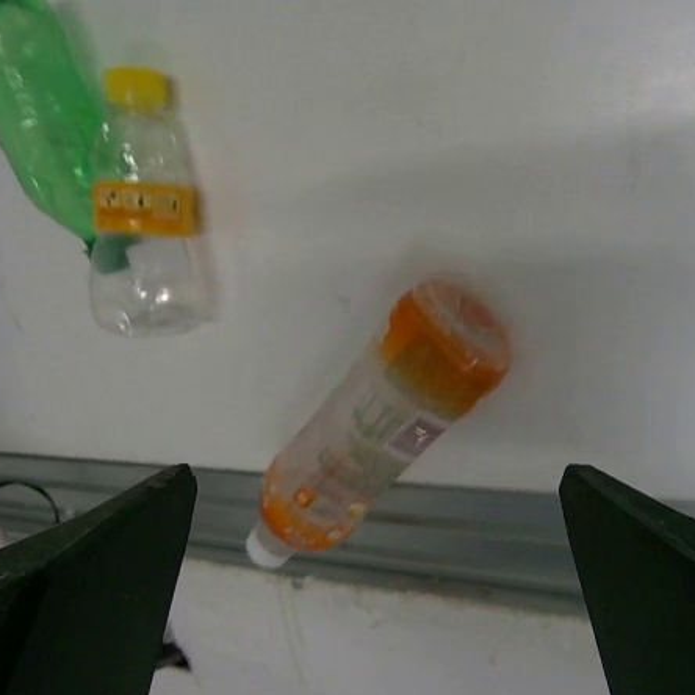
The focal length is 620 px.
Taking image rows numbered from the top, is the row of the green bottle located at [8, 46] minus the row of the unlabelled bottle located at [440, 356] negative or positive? negative
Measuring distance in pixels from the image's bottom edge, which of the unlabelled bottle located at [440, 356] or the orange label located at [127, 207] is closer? the unlabelled bottle
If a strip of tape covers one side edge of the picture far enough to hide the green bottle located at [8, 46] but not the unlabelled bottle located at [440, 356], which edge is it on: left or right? left
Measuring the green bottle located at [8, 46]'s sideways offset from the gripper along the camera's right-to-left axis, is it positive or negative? positive
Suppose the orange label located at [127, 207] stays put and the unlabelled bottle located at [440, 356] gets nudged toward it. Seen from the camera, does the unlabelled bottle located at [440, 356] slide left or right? left
